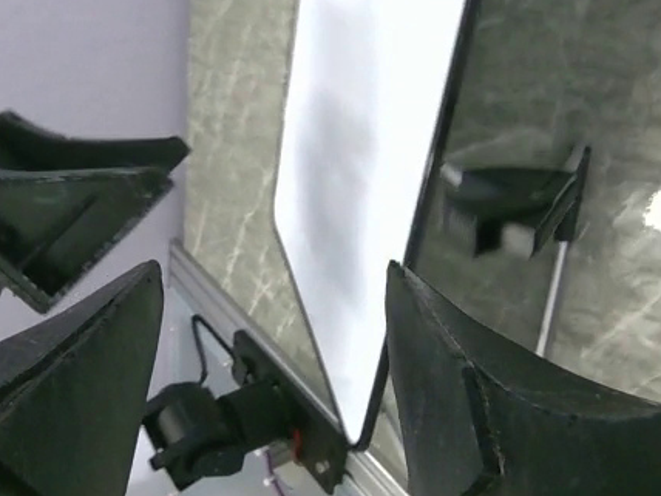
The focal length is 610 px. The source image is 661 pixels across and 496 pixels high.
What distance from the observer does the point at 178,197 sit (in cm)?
78.7

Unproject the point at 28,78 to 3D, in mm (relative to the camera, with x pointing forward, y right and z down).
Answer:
(615, -323, -181)

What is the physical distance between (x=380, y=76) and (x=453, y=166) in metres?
0.111

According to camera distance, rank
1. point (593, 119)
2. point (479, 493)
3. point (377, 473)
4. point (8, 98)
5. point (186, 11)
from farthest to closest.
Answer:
point (186, 11), point (8, 98), point (377, 473), point (593, 119), point (479, 493)

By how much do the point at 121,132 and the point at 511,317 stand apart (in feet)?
1.675

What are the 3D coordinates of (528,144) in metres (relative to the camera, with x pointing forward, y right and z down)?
(0.358, 0.116, -0.061)

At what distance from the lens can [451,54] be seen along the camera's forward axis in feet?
0.797

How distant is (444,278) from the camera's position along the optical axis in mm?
436

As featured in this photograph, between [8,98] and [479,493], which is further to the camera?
[8,98]

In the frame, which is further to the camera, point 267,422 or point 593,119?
point 267,422

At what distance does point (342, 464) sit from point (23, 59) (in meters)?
0.519

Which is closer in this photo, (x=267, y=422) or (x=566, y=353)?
(x=566, y=353)

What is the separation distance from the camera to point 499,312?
40.3 centimetres

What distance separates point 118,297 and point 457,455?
0.068m

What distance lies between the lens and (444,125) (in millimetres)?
256

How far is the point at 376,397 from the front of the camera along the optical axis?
32.8 cm

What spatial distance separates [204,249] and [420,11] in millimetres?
535

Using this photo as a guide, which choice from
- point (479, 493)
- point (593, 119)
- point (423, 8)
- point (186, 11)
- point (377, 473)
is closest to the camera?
point (479, 493)

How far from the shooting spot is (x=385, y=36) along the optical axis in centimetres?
30.8

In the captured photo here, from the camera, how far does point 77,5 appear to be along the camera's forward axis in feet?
1.996

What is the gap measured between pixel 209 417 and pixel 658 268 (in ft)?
1.319

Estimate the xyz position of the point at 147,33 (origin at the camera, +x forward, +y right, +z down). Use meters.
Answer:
(0.665, -0.210, -0.245)

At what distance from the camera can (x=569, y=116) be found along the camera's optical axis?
335mm
